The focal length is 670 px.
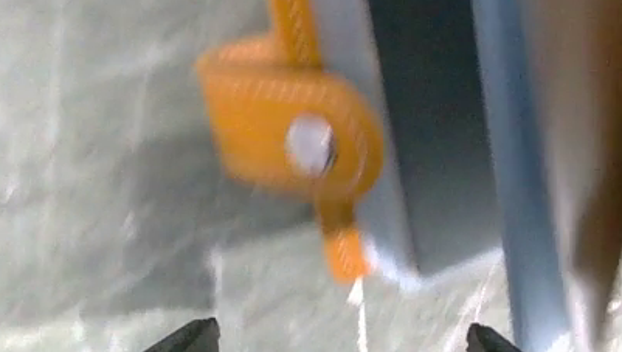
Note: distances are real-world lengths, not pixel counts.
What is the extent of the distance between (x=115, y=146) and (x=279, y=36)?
4.0cm

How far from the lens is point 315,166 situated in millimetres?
121

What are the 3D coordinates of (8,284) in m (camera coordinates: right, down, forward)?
(-0.063, 0.023, 0.144)

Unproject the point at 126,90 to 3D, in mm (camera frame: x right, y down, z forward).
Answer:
(-34, -16, 133)

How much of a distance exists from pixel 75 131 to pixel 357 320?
0.09 metres

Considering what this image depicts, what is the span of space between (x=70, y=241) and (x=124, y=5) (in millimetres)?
50

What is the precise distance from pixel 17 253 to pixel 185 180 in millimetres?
37

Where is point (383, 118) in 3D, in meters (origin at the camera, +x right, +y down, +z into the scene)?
(0.013, -0.010, 0.118)

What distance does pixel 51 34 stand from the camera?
0.408 feet

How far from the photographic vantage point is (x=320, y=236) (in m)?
0.16

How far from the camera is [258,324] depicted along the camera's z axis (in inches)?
6.64

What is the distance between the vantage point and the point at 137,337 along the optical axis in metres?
0.16

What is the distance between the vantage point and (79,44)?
0.13 meters

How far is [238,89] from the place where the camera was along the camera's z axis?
12.4 cm

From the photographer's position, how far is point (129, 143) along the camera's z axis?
138 mm

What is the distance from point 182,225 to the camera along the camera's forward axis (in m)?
0.15
